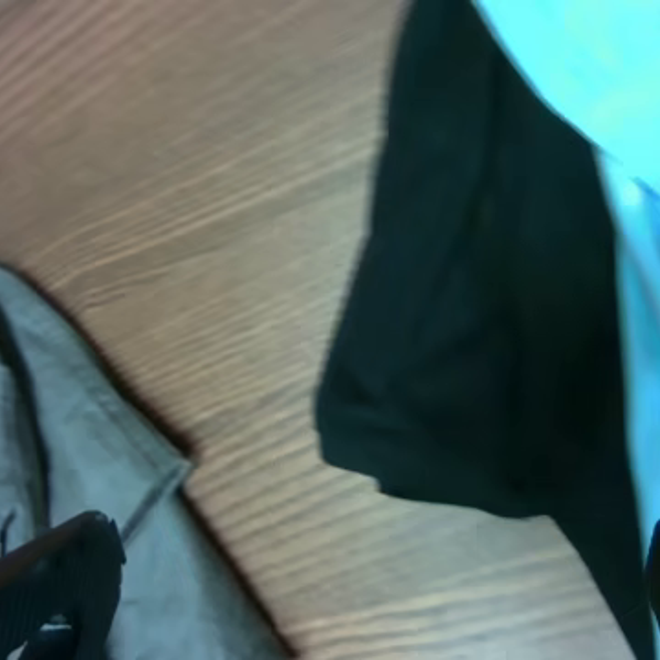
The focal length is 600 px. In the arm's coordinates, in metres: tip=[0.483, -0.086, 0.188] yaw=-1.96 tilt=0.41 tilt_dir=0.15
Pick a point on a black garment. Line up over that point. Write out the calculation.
Black garment: at (468, 406)
Where the gripper would land: (471, 375)
Gap right in the image ≈ -0.002 m
Gap up in the image ≈ -0.014 m
Image right, in the arm's axes = (cos(yaw), sin(yaw)) = (cos(-1.96), sin(-1.96)) = (-0.379, -0.925)
Image up, in the arm's axes = (-sin(yaw), cos(yaw)) = (0.925, -0.379)
Move = gap right × image right + gap up × image up = -0.002 × (-0.379, -0.925) + (-0.014) × (0.925, -0.379) = (-0.012, 0.007) m
Goal = tip + move = (0.483, -0.086) + (-0.012, 0.007) = (0.471, -0.079) m
Length of the move = √((-0.012)² + 0.007²) = 0.014 m
Lined up before the move (within 0.02 m)? 0.014 < 0.02, so yes
